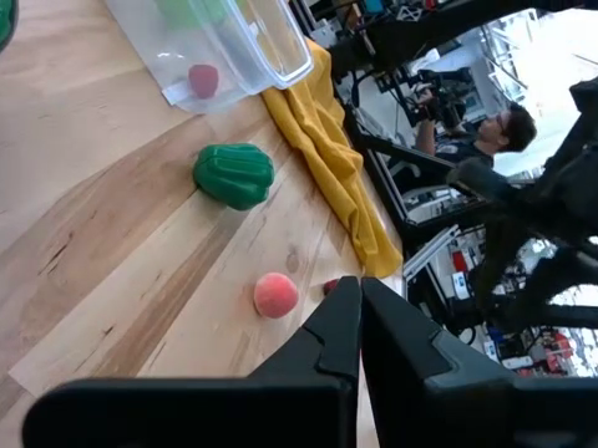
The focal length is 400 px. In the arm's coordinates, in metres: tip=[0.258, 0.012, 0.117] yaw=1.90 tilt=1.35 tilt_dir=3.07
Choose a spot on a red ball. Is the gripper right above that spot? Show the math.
Red ball: pixel (274, 291)
Going straight down, the gripper lands at: (51, 397)
Error right in the picture ≈ 0.109 m
Error up in the picture ≈ 0.113 m
Picture right, in the arm's axes = (cos(yaw), sin(yaw)) = (cos(1.90), sin(1.90)) = (-0.323, 0.946)
Picture up, in the arm's axes = (-sin(yaw), cos(yaw)) = (-0.946, -0.323)
Move = error right * picture right + error up * picture up = 0.109 * (-0.323, 0.946) + 0.113 * (-0.946, -0.323) = (-0.142, 0.067) m
Target = tip + move = (0.258, 0.012) + (-0.142, 0.067) = (0.116, 0.079) m
Length of the move = sqrt((-0.142)^2 + 0.067^2) = 0.157 m
Lined up (within 0.02 m)? 0.157 >= 0.02, so no
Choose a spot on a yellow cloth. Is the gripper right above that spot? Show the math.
Yellow cloth: pixel (305, 110)
Going straight down, the gripper lands at: (51, 397)
Error right in the picture ≈ 0.122 m
Error up in the picture ≈ 0.392 m
Picture right, in the arm's axes = (cos(yaw), sin(yaw)) = (cos(1.90), sin(1.90)) = (-0.323, 0.946)
Picture up, in the arm's axes = (-sin(yaw), cos(yaw)) = (-0.946, -0.323)
Move = error right * picture right + error up * picture up = 0.122 * (-0.323, 0.946) + 0.392 * (-0.946, -0.323) = (-0.410, -0.011) m
Target = tip + move = (0.258, 0.012) + (-0.410, -0.011) = (-0.152, 0.001) m
Length of the move = sqrt((-0.410)^2 + (-0.011)^2) = 0.410 m
Lined up (within 0.02 m)? 0.410 >= 0.02, so no
